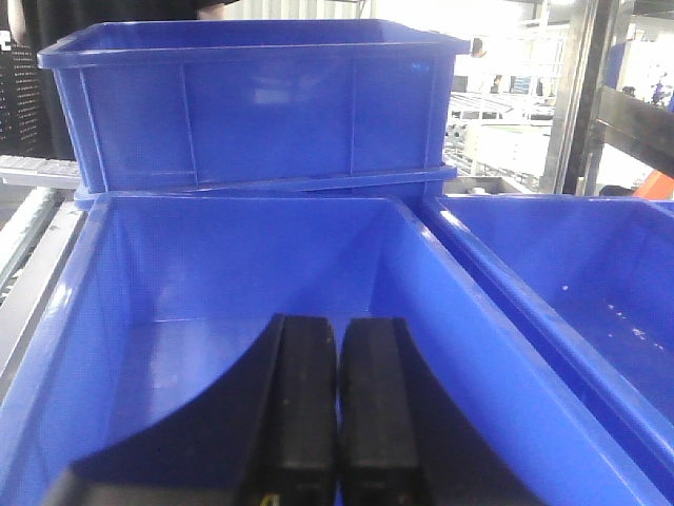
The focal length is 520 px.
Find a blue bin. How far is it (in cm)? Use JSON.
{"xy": [185, 104], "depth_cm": 57.0}
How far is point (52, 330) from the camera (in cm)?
35.1
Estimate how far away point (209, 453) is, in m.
0.07
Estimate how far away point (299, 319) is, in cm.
11.4
